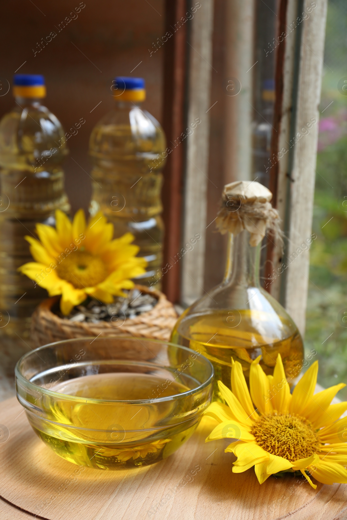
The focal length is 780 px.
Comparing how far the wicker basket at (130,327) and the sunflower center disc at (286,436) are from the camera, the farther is the wicker basket.
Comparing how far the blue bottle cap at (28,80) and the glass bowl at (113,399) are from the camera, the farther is the blue bottle cap.
